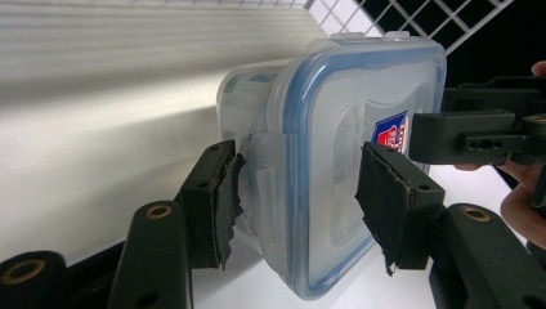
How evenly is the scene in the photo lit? The lighting is uneven, with bright white areas on the surfaces and dark shadows elsewhere.
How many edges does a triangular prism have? Nine edges
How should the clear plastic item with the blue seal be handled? Grip it firmly but gently by its sides so that it doesn't slip or get squashed.
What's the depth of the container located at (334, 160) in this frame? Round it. ~10 cm.
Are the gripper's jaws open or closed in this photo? The jaws are open, with a wide gap between them.
